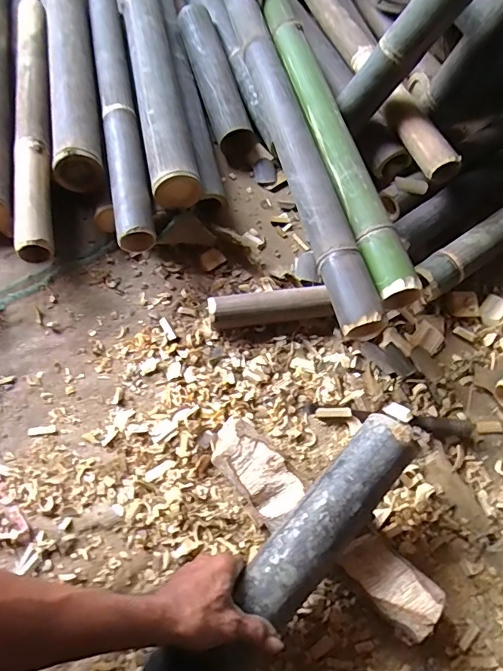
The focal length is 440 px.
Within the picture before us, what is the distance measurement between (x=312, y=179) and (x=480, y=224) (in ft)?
1.074

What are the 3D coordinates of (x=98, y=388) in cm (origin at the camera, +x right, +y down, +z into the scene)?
(-23.7, 8.1, 67.4)

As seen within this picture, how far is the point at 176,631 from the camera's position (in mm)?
412

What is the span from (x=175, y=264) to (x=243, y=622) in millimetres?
532

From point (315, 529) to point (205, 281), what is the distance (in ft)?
1.407

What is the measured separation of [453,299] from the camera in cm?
76.4

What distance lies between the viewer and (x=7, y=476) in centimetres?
61.1

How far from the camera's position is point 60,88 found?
72.7 cm

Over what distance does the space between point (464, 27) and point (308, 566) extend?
83.4 cm

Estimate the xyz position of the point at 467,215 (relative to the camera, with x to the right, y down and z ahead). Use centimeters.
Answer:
(38.0, -21.3, 79.5)

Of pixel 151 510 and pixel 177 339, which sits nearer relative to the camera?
pixel 151 510

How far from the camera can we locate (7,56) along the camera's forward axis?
29.40 inches

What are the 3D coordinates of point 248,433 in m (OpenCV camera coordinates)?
(-0.005, 0.132, 0.603)

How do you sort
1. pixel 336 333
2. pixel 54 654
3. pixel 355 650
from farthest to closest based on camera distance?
1. pixel 336 333
2. pixel 355 650
3. pixel 54 654

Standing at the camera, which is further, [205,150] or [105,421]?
[205,150]

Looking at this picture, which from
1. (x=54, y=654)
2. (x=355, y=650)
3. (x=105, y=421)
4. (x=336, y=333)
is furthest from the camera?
(x=336, y=333)

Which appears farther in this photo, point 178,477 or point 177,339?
point 177,339

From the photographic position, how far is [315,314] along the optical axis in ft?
2.356

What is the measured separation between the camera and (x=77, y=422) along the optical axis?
652 mm

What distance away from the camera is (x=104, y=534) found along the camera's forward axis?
59.6cm

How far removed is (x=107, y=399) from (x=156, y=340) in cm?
12.0

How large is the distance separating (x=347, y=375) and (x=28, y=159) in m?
0.610

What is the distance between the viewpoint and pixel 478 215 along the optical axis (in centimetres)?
80.0
